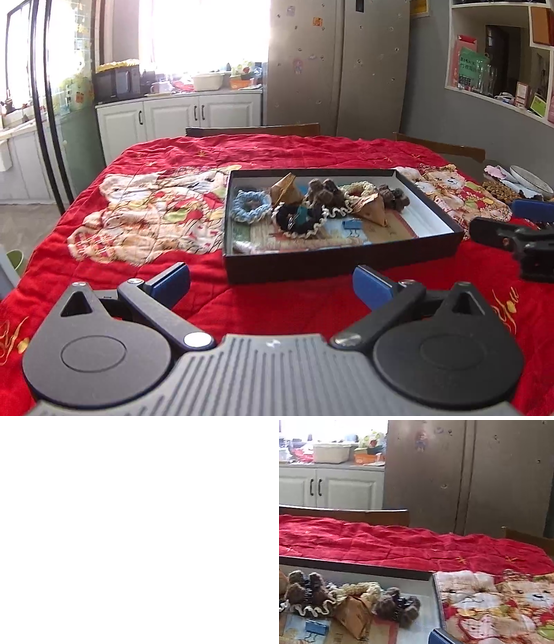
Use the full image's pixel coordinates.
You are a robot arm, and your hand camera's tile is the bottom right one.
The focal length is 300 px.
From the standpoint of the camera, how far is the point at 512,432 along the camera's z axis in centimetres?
145.5

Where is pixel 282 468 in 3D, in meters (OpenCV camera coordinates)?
(-0.873, -0.436, 1.858)

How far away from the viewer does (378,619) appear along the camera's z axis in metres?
0.38

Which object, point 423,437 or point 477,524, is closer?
point 423,437

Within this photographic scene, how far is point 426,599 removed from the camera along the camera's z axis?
0.44 m

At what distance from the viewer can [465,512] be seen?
5.163ft

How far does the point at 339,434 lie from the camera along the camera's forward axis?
7.100ft

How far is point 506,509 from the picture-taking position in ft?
5.12

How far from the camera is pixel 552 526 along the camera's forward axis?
159.1 centimetres

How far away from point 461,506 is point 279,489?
3.972 feet

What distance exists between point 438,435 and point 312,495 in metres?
0.94

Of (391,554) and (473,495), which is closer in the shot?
(391,554)

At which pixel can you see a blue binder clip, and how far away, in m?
(316,629), 0.328 m

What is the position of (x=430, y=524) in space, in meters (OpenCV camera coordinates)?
(0.073, -0.041, 1.587)

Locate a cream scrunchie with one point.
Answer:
(359, 593)

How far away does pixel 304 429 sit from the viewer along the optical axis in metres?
2.25

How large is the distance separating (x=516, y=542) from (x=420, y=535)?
25.7cm

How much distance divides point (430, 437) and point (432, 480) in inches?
8.43

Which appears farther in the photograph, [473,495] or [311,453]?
[311,453]
